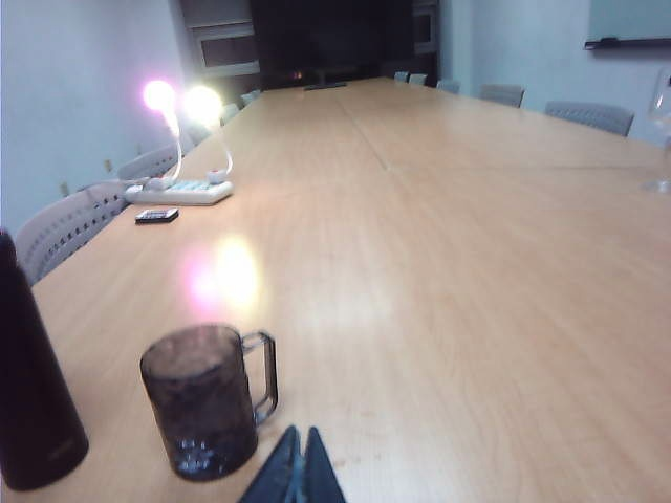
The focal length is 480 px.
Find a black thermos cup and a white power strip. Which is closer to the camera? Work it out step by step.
Black thermos cup: at (43, 437), depth ≈ 38.2 cm
White power strip: at (187, 193), depth ≈ 120.1 cm
Comparison: 38.2 < 120.1
Closer to the camera: black thermos cup
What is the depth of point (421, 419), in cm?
41.1
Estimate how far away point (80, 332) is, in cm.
63.4
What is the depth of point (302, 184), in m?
1.272
